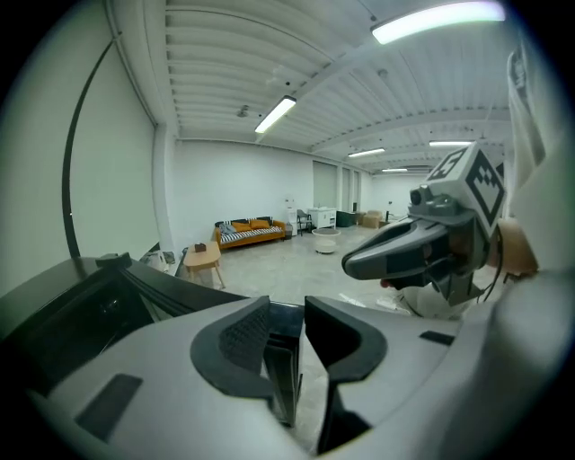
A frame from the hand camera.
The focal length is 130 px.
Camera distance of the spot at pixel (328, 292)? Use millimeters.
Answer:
1676 mm
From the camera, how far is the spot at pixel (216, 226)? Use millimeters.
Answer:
3306 mm
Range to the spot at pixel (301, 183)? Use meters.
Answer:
4.580 m
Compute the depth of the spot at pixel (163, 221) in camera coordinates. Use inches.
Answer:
72.5 in
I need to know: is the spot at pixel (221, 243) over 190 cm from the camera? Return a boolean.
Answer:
true
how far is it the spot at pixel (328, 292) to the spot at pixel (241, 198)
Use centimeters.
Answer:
313.6 cm
